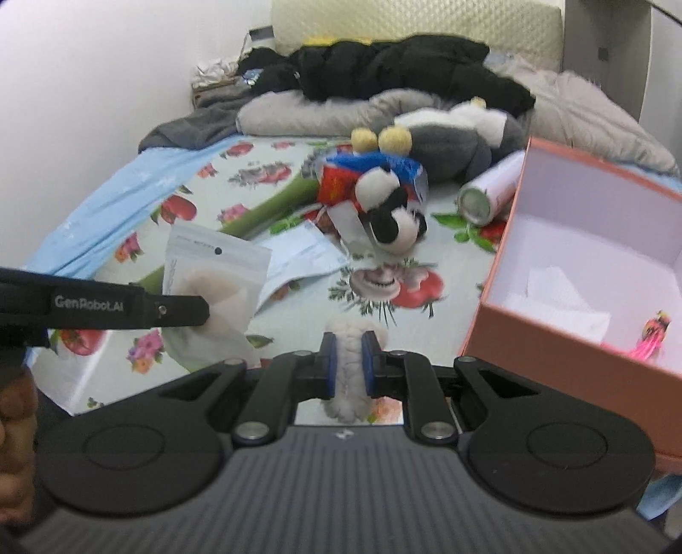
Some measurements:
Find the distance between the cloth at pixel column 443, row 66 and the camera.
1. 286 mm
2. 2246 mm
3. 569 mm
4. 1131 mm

3. 569 mm

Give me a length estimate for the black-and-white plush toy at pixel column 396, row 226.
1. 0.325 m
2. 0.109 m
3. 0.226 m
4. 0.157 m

2. 0.109 m

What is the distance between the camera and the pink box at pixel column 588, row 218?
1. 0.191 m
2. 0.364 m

2. 0.364 m

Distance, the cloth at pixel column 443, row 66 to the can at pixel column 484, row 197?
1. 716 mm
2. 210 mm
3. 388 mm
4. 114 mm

3. 388 mm

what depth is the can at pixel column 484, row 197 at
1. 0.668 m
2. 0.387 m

2. 0.387 m

